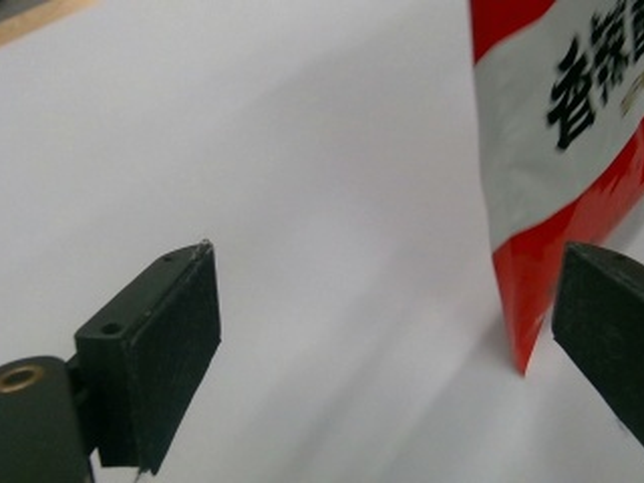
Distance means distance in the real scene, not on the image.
The direct distance between pixel (276, 409) and pixel (27, 278) works out to 14 cm.
Measured from the camera, pixel (133, 91) is 29 cm away.
In the comparison between pixel (79, 89) and pixel (276, 409), the closer to the camera is pixel (276, 409).
